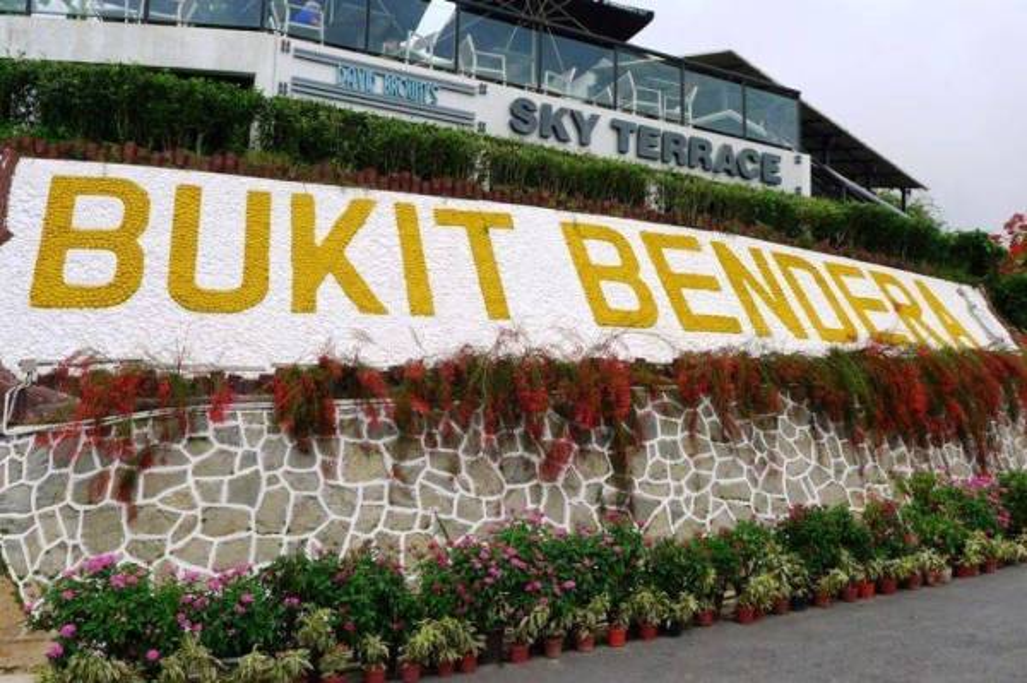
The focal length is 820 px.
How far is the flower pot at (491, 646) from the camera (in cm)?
694.9
